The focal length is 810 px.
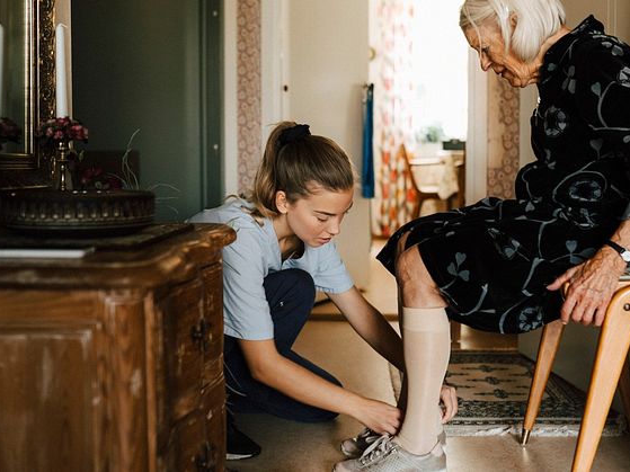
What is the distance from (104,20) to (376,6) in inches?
220

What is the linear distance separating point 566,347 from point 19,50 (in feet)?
6.72

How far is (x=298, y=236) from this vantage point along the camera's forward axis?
6.62 ft

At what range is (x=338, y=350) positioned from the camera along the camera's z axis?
136 inches

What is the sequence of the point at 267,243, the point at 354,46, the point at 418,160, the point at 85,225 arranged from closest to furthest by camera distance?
the point at 85,225, the point at 267,243, the point at 354,46, the point at 418,160

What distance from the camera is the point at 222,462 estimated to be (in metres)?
1.50

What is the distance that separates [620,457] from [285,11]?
2.91 metres

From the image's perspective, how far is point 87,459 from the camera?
1.08 meters

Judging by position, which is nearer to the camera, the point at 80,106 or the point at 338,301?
the point at 338,301

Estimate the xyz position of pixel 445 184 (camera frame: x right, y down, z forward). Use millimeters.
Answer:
(1193, -473, 7349)

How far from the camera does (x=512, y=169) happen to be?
3.95 m

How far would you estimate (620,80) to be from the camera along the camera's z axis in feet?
5.10

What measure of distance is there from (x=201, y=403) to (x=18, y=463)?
333 mm

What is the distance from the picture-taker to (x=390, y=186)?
28.3 ft

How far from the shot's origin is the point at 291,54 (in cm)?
470

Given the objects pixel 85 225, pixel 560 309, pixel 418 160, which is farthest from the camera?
pixel 418 160

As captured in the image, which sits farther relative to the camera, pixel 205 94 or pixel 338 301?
pixel 205 94

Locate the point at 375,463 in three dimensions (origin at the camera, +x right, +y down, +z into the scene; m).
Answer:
(0.14, 0.52, 1.83)

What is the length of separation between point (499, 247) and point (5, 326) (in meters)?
1.02

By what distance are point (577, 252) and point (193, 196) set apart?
2630 mm

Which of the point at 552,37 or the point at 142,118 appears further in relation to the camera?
the point at 142,118

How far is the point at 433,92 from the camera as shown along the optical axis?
28.7 ft

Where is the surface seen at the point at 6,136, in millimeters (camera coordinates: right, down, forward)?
(-618, -199, 1638)
